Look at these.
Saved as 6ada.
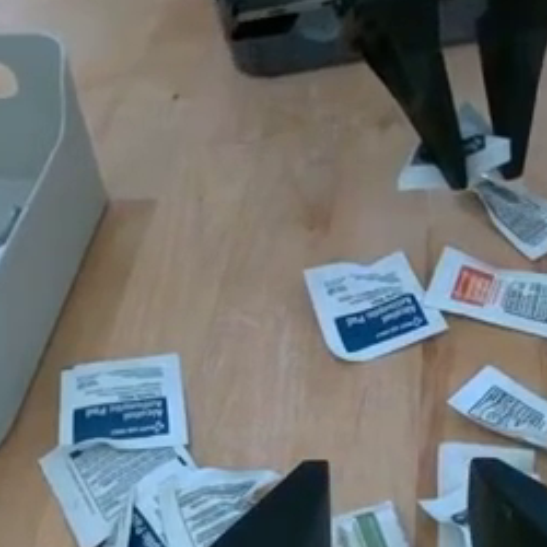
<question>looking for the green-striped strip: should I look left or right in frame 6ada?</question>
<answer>Right.</answer>
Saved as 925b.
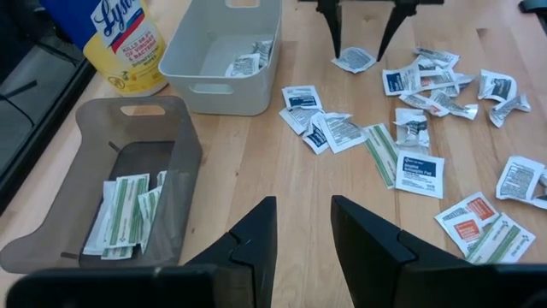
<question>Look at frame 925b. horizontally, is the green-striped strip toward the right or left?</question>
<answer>Right.</answer>
